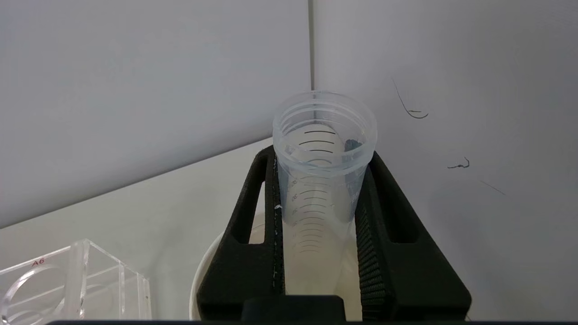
**Question:** Can you tell how far the point at x=45, y=230 is from the camera?
**Answer:** 0.252 meters

**Question:** How far apart are the point at x=123, y=158 and the point at x=433, y=54 in real space, point to point?
**Answer:** 0.265 meters

**Question:** Could you figure out which of the point at x=459, y=59 and the point at x=324, y=63 is farther away?
**Answer:** The point at x=324, y=63

**Question:** nearer the camera? the point at x=123, y=158 or the point at x=433, y=54
**Answer:** The point at x=433, y=54

**Question:** Based on this photo, what's the distance between the point at x=260, y=37 and the point at x=45, y=230?
**Answer:** 0.247 meters

**Question:** Does the point at x=260, y=37 lie beyond 0.1 meters of the camera? Reply YES or NO.
**Answer:** YES

**Question:** Please tell me the depth of the point at x=137, y=108 as seen from the camera.
**Answer:** 0.243 meters

**Question:** How far would I have to move to get from the point at x=459, y=59 to the point at x=137, y=108 in a straight line?
**Answer:** 0.233 meters

